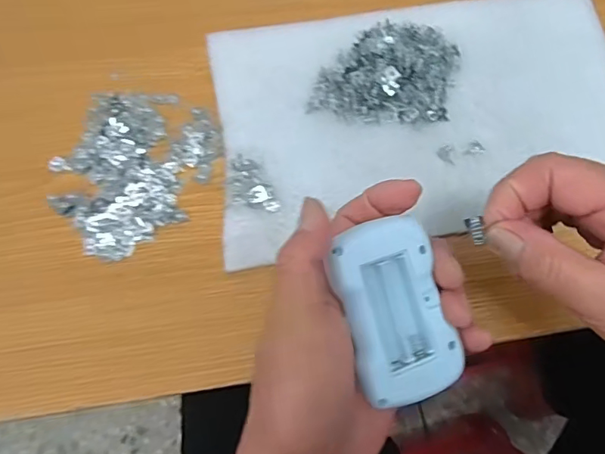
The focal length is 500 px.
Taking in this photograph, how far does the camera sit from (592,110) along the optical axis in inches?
13.13

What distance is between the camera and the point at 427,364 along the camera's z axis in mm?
239

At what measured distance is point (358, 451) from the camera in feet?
0.793

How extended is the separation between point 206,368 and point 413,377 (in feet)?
0.471

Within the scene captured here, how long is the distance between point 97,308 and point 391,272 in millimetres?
199

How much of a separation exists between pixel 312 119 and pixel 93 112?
157 millimetres

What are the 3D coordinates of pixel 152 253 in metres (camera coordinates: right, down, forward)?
(-0.095, 0.015, 0.349)

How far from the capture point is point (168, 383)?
0.334 metres

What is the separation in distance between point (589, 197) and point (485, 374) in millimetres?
889

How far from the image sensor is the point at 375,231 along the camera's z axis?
0.782 ft

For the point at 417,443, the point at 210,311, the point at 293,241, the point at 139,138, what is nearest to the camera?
the point at 293,241

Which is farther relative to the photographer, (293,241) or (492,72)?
(492,72)

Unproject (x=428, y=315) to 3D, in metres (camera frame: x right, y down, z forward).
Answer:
(0.062, 0.042, 0.242)

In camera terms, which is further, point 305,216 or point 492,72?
point 492,72

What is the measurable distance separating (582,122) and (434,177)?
0.118 m

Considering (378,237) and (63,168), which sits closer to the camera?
(378,237)

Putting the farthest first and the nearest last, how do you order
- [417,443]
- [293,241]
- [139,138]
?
[417,443] > [139,138] > [293,241]

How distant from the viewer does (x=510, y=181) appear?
0.675ft

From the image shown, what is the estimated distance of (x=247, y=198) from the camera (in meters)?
0.341

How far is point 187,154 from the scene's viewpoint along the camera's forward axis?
36.6 centimetres

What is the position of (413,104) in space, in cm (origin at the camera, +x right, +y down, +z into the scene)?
(8.0, -8.8, 34.4)

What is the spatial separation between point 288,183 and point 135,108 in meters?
0.131

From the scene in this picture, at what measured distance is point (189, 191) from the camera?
1.175ft
